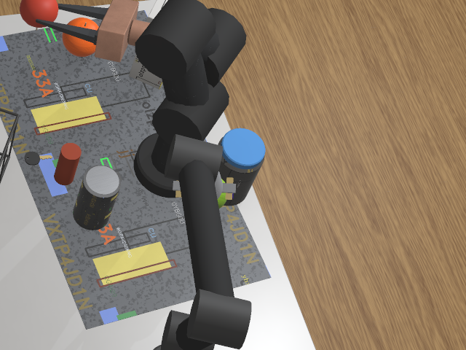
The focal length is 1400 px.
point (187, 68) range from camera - 2.29 meters
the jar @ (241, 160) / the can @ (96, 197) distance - 0.27 meters
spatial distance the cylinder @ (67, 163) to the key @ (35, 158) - 0.10 meters
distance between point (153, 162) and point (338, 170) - 1.29 meters
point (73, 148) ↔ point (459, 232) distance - 1.58 meters
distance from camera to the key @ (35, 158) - 2.54 meters
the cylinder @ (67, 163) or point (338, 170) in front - the cylinder @ (67, 163)
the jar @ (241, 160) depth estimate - 2.49 meters
